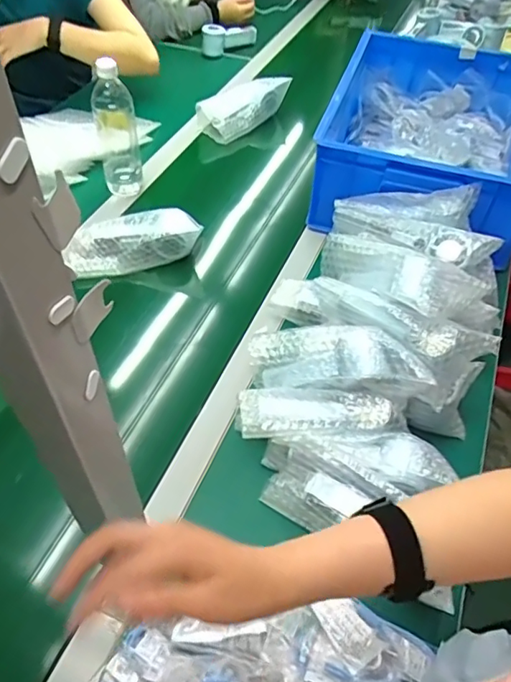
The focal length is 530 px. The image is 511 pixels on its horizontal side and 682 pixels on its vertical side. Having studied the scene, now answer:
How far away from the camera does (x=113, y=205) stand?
95.6 centimetres

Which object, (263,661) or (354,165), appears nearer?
(263,661)

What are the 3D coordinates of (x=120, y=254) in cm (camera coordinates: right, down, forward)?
(-21.0, -13.5, 83.0)

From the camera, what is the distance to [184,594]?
300 millimetres

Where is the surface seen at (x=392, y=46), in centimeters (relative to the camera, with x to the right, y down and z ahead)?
(26.5, -56.9, 102.8)

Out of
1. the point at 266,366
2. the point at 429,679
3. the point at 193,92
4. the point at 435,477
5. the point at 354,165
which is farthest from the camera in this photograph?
the point at 193,92

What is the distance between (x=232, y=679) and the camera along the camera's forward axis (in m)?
0.455

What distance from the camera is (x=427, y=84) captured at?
1.065m

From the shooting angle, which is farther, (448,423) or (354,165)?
(354,165)

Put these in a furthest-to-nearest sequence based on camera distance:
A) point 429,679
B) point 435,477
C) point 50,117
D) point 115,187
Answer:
1. point 50,117
2. point 115,187
3. point 435,477
4. point 429,679

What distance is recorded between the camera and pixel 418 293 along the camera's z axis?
0.587 m

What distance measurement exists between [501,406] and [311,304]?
86.9cm

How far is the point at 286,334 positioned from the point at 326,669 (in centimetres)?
33.9

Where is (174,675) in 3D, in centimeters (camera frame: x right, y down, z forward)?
(-6.9, 28.4, 45.2)

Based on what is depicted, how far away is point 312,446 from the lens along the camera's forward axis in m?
0.575

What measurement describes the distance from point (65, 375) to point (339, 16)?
1749mm

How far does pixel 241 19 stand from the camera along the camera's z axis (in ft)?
4.748

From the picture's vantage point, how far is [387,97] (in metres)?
1.085

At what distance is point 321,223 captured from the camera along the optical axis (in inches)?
35.11

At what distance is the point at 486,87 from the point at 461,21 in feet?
1.263

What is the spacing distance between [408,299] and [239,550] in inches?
14.35

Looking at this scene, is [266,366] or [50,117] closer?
[266,366]

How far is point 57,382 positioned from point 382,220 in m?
0.563
